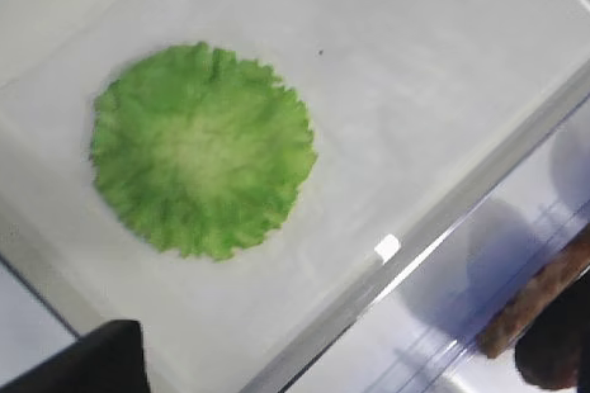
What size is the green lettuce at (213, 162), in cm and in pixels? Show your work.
Actual size ≈ 11.6 cm
Edge pixels: (124, 72), (278, 227)
Size in the image = sqrt((278 - 124)^2 + (227 - 72)^2) = 218 px
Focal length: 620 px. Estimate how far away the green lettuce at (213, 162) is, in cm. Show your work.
Distance = focal length * actual size / size in the image = 620 * 11.6 / 218 = 33.0 cm
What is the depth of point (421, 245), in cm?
36.1
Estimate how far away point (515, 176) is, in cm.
37.1
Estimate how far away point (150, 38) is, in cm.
35.0
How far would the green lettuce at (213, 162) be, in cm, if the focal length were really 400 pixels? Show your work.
Distance = focal length * actual size / size in the image = 400 * 11.6 / 218 = 21.3 cm
